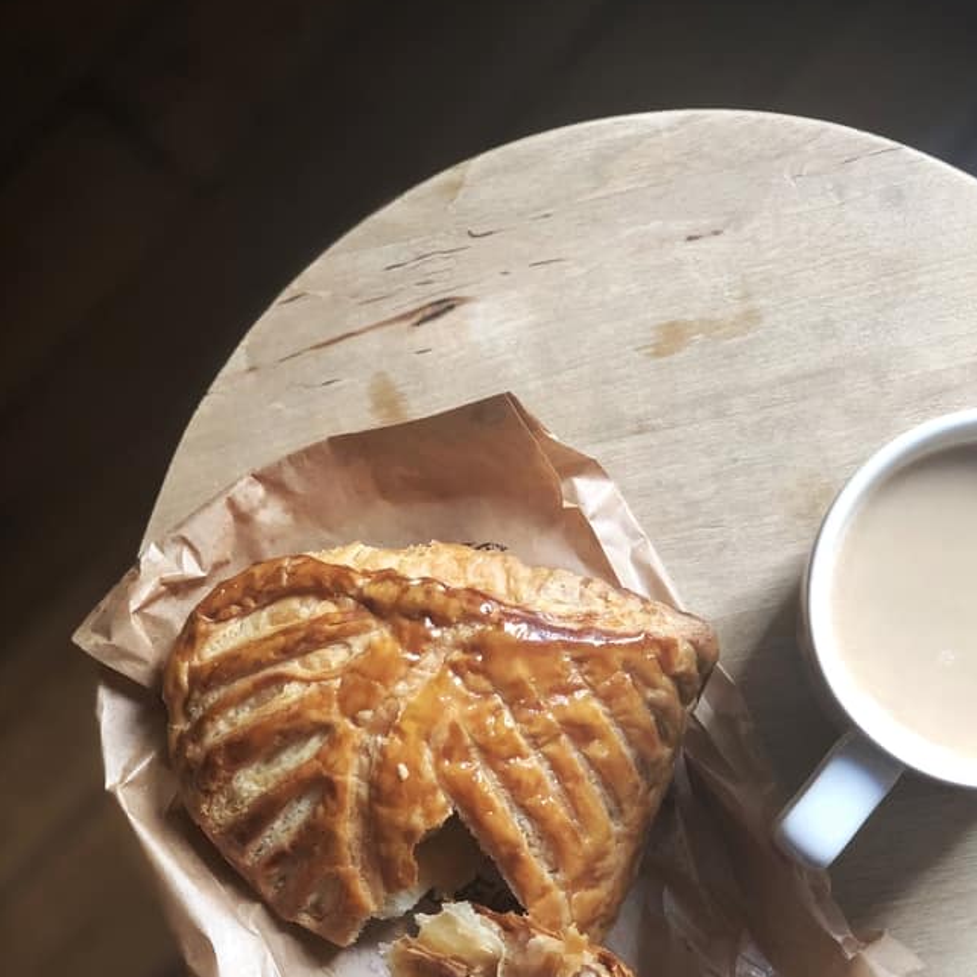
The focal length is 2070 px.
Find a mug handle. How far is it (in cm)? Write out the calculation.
Position in the image: (836, 801)
Opposite edges: (790, 856), (878, 748)
Span in the image = sqrt((878 - 790)**2 + (856 - 748)**2) = 139 px
Actual span ~ 3.3 cm
Depth = focal length * actual span / span in the image = 2070 * 3.3 / 139 = 49.1 cm
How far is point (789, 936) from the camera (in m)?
0.54
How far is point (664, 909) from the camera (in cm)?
55.2
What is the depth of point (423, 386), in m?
0.55
